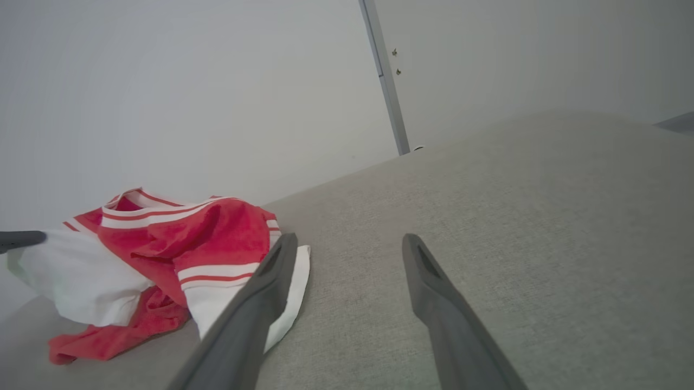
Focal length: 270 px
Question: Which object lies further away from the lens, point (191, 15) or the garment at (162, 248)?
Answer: Point (191, 15).

